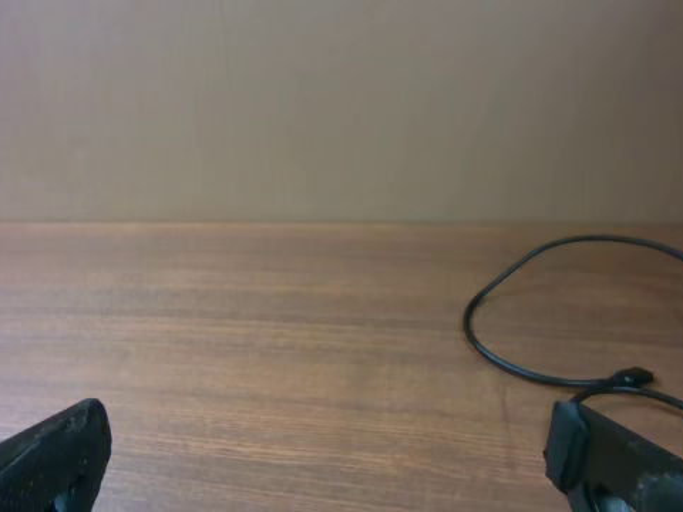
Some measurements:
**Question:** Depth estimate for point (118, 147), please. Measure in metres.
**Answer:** 0.622 metres.

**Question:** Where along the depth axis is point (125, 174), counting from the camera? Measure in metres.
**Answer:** 0.640 metres.

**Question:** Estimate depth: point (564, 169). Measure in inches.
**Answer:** 22.3 inches.

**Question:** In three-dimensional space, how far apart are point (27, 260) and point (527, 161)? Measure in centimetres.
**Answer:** 63.5 centimetres.

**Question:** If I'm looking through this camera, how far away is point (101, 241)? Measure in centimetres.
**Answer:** 61.5 centimetres.

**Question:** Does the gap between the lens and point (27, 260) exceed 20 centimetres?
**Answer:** Yes.

